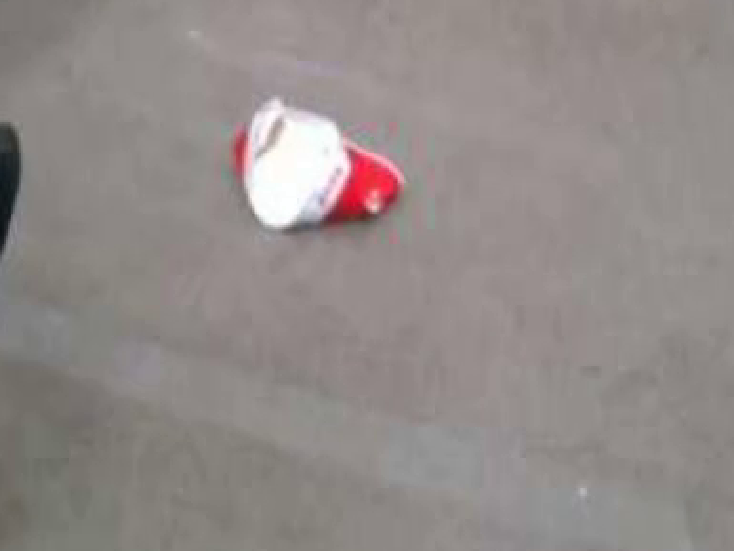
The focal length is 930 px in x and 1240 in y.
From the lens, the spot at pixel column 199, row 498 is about 0.63 m away.
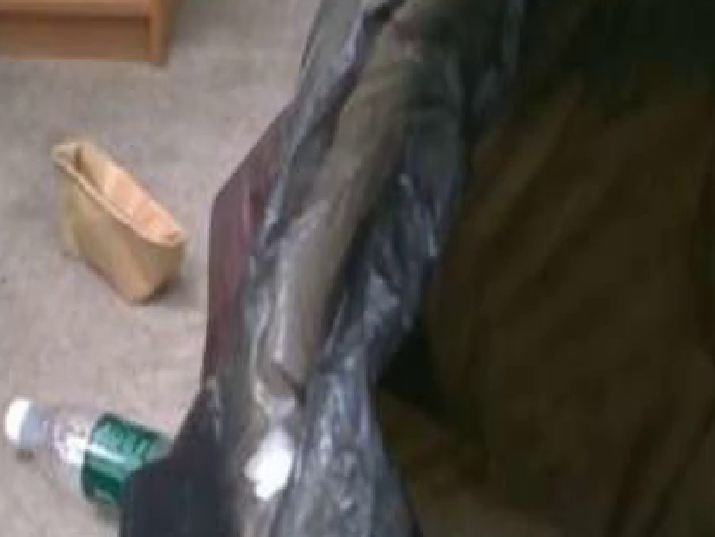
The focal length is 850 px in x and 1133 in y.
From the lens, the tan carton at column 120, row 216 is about 0.84 m away.
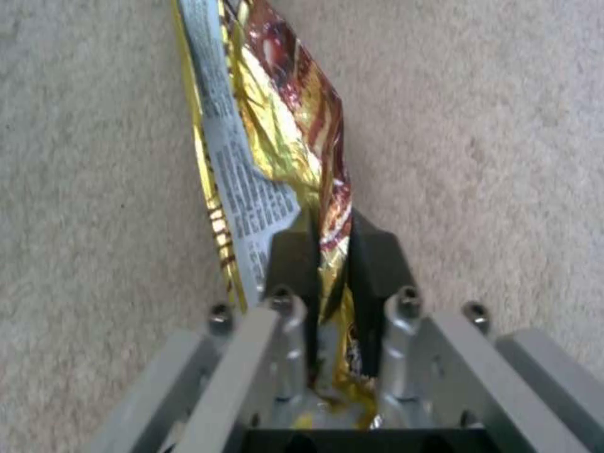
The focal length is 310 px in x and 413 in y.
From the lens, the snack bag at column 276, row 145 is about 0.13 m away.
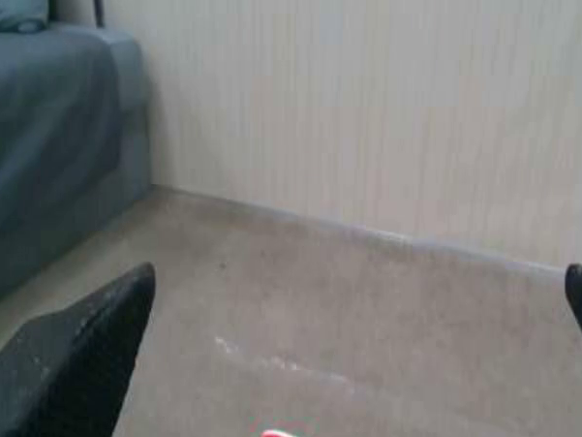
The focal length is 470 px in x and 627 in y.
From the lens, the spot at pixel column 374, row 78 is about 1.00 m away.
